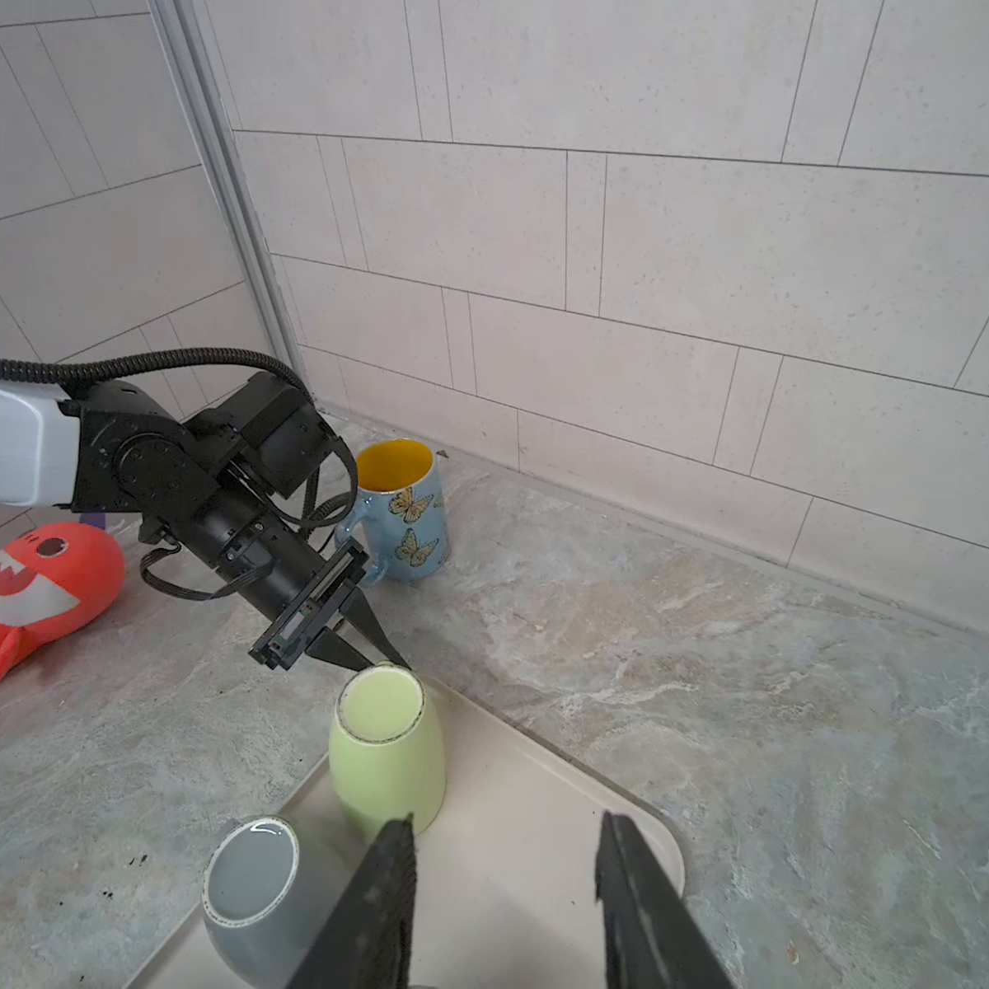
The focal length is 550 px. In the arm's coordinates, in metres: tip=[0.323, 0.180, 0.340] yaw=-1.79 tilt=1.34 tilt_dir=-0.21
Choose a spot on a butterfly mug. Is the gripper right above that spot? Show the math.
Butterfly mug: pixel (402, 505)
Going straight down, the gripper lands: below the image
Offset right in the image: about -0.105 m
Offset up in the image: about 0.378 m
Image right, in the arm's axes = (cos(yaw), sin(yaw)) = (cos(-1.79), sin(-1.79)) = (-0.217, -0.976)
Image up, in the arm's axes = (-sin(yaw), cos(yaw)) = (0.976, -0.217)
Move = offset right * image right + offset up * image up = -0.105 * (-0.217, -0.976) + 0.378 * (0.976, -0.217) = (0.392, 0.020) m
New position = tip + move = (0.323, 0.180) + (0.392, 0.020) = (0.715, 0.200) m
Distance to move = sqrt(0.392^2 + 0.020^2) = 0.393 m
Lined up (within 0.02 m)? 0.393 >= 0.02, so no
